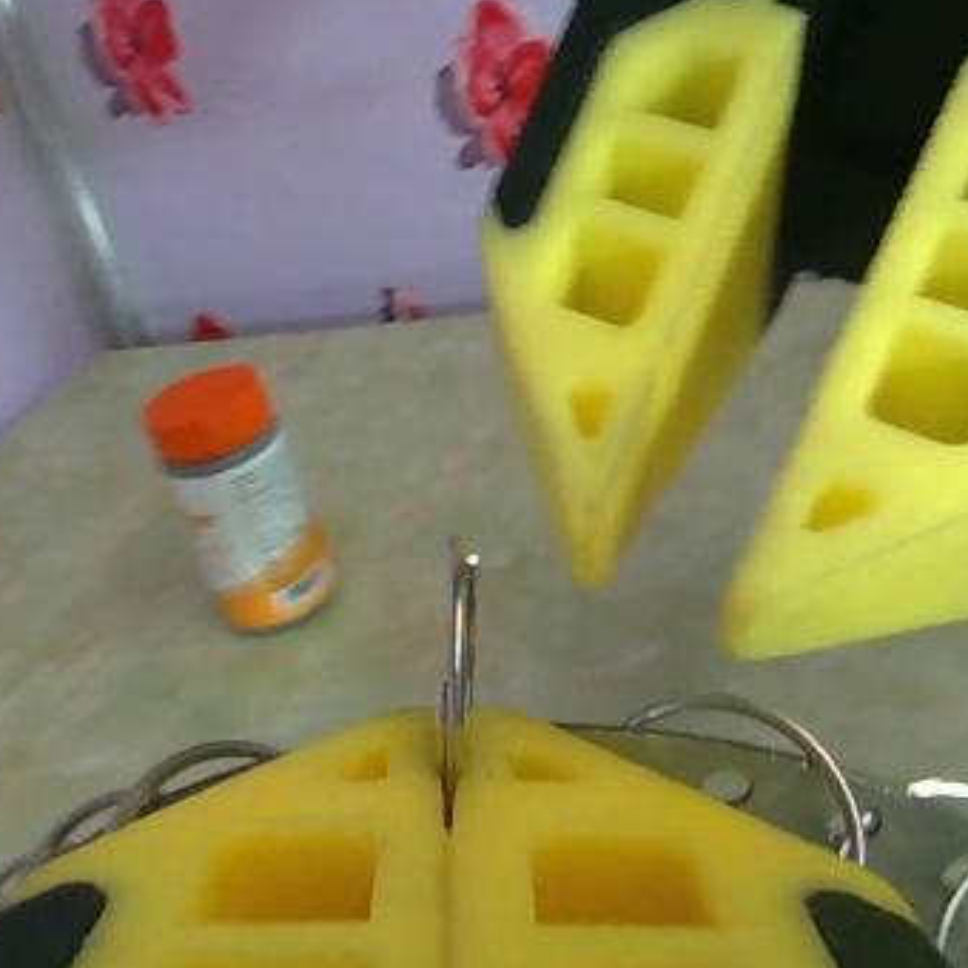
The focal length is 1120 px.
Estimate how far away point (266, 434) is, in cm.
46.3
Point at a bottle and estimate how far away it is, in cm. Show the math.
Position in the image: (212, 422)
Edges: (193, 373), (288, 620)
Apparent size = √((288 - 193)² + (620 - 373)²) = 265 px
Actual size ≈ 11.3 cm
Distance from the camera = focal length × actual size / apparent size = 1120 × 11.3 / 265 = 47.8 cm
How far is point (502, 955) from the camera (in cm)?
5.9
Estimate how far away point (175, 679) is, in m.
0.477
